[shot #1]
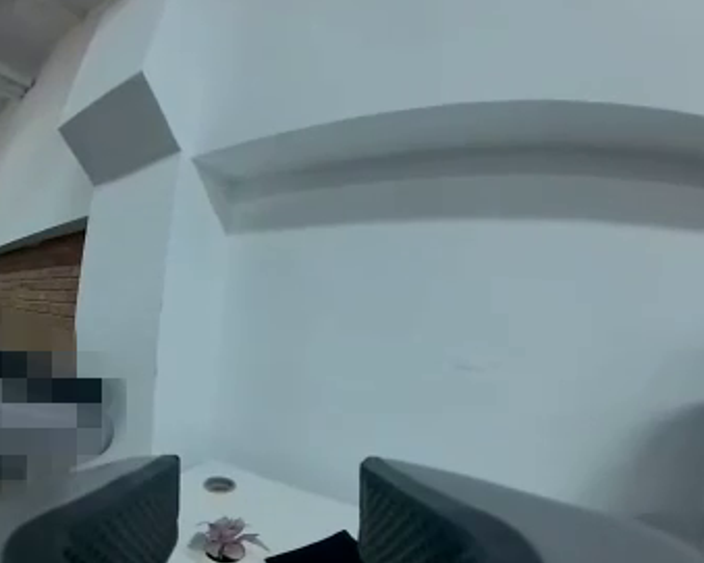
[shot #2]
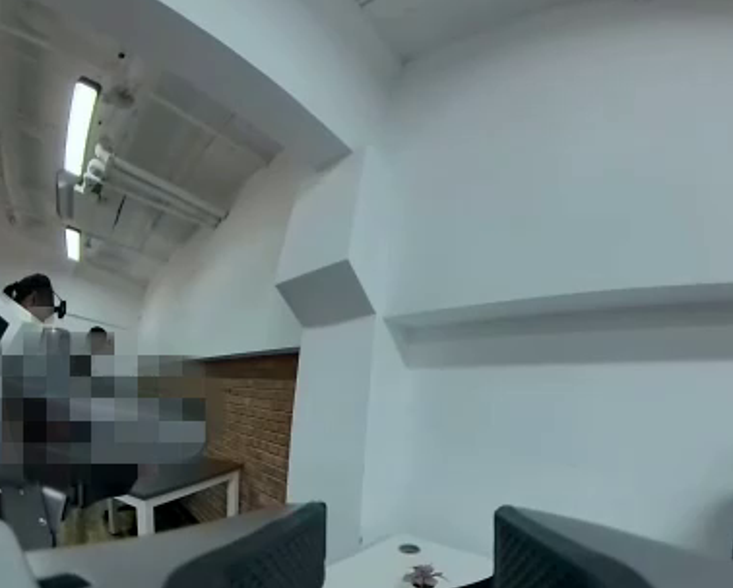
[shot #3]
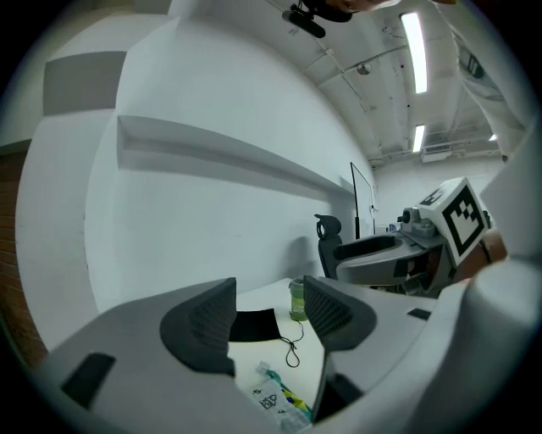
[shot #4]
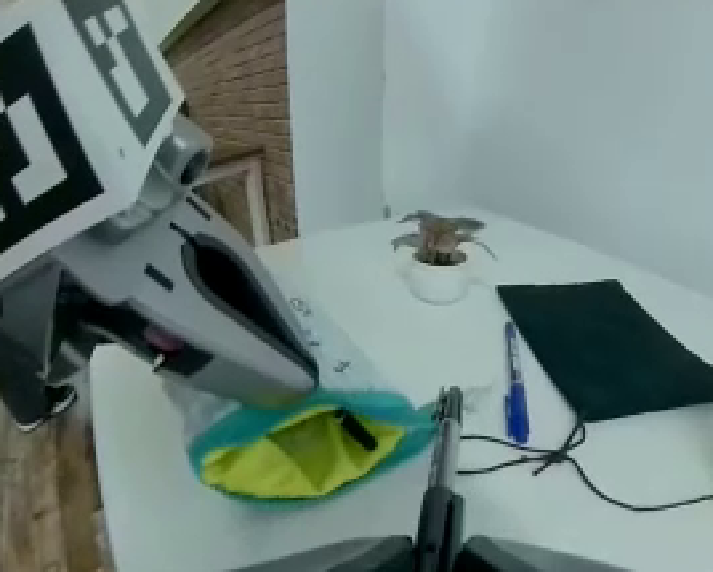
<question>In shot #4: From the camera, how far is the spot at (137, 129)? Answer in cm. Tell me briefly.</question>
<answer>12.2 cm, roughly.</answer>
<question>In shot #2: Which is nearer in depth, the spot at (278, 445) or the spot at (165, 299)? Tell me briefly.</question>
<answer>Should be the spot at (278, 445).</answer>
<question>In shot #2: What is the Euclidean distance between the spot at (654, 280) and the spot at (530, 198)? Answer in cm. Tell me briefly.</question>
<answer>~42.0 cm</answer>
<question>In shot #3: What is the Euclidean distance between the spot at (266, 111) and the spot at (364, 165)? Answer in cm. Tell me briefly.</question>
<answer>Straight line: 303.7 cm.</answer>
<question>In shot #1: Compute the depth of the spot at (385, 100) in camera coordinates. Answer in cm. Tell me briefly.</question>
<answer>Looks like 54.5 cm.</answer>
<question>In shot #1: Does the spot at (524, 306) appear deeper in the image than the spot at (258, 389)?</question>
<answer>No.</answer>
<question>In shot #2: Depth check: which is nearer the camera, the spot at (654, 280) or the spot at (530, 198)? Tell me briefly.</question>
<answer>The spot at (654, 280) is in front.</answer>
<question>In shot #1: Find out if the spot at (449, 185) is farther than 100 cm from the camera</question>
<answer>No.</answer>
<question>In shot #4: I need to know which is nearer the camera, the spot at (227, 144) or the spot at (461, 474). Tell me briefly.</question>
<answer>The spot at (461, 474), by the look of it.</answer>
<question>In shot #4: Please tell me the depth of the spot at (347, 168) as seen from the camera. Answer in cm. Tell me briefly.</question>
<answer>80.6 cm.</answer>
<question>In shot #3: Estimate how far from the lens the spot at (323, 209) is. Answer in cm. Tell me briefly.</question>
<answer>Looks like 125.0 cm.</answer>
